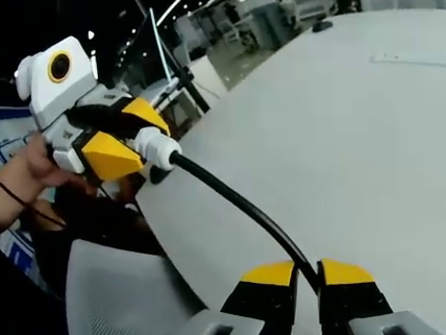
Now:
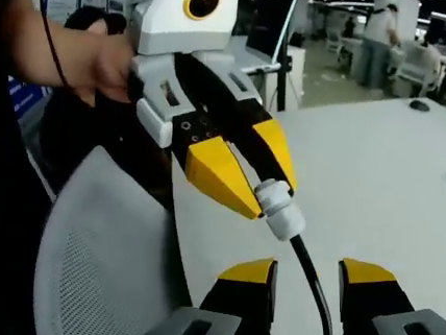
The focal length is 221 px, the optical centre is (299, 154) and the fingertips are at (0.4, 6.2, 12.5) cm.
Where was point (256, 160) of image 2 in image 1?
[131, 130]
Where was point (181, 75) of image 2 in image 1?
[72, 120]
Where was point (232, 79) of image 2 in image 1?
[105, 98]
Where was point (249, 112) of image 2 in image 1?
[119, 106]
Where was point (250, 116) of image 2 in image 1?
[120, 108]
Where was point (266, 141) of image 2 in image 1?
[132, 112]
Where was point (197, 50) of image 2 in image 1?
[77, 100]
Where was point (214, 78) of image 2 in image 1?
[92, 107]
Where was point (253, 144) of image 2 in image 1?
[126, 122]
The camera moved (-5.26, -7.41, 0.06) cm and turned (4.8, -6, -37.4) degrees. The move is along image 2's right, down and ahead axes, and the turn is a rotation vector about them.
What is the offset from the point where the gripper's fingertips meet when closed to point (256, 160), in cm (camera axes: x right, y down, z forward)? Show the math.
In image 1: (131, 130)
Lens distortion: too large to triangulate
Estimated depth ≈ 13.8 cm
Right of the camera = (x − centre x) × depth ÷ focal length = (256 − 299) × 13.8 ÷ 221 = -2.7 cm
Down from the camera = (y − centre y) × depth ÷ focal length = (160 − 154) × 13.8 ÷ 221 = 0.4 cm
From the fingertips = (right, down, depth) − fingertips = (-2.7, 0.4, 13.8) − (0.4, 6.2, 12.5) = (-3.1, -5.8, 1.3) cm
Is that point where the fingertips would close? no
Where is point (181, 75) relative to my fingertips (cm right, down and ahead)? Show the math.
In image 1: (72, 120)
Lens distortion: too large to triangulate
Estimated depth ≈ 14.9 cm
Right of the camera ≈ -9.3 cm
Down from the camera ≈ -6.2 cm
From the fingertips = (right, down, depth) − fingertips = (-9.3, -6.2, 14.9) − (0.4, 6.2, 12.5) = (-9.7, -12.4, 2.4) cm
Is that point where the fingertips would close? no
